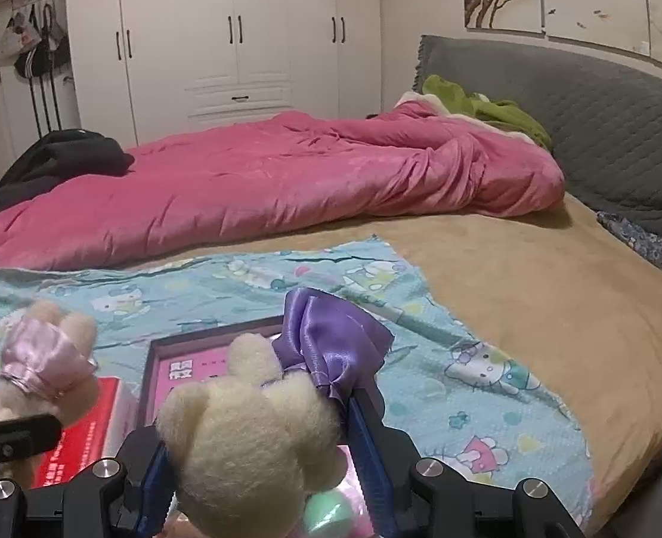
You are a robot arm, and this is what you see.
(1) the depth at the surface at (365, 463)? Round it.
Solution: The depth is 0.08 m.
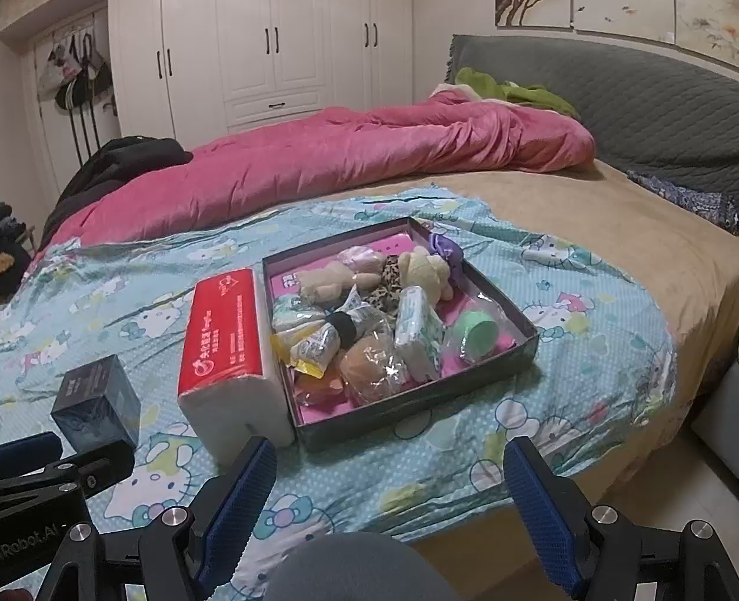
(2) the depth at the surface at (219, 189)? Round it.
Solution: The depth is 0.70 m.
